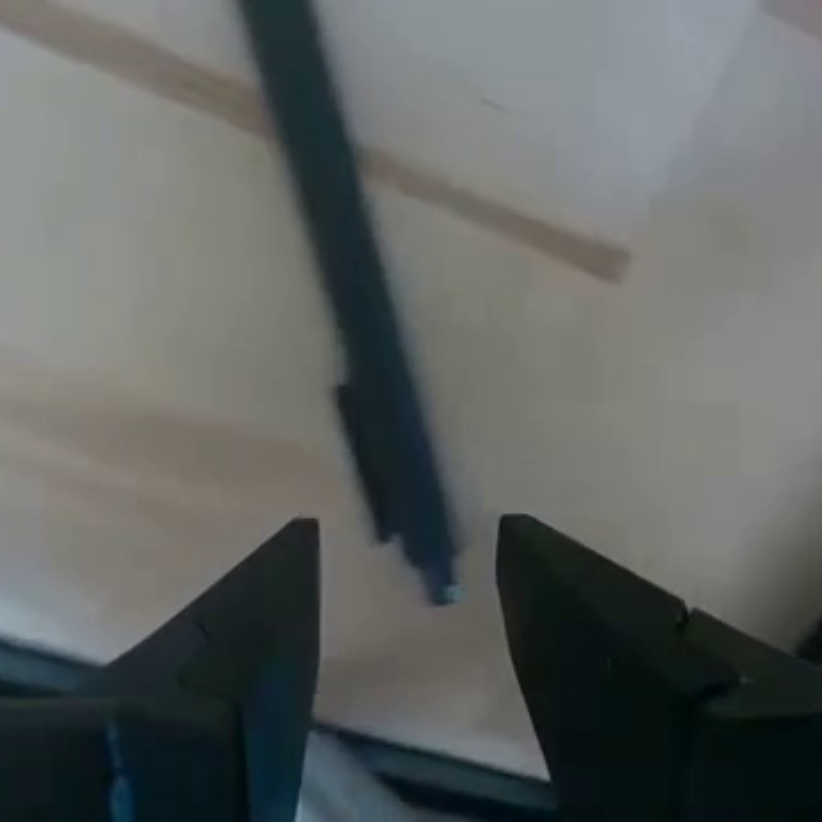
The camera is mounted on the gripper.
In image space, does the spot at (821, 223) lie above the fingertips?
Yes.

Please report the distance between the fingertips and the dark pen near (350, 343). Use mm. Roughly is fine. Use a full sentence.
From the fingertips, the distance to the dark pen near (350, 343) comes to 33 millimetres.

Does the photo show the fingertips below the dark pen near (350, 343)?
Yes.

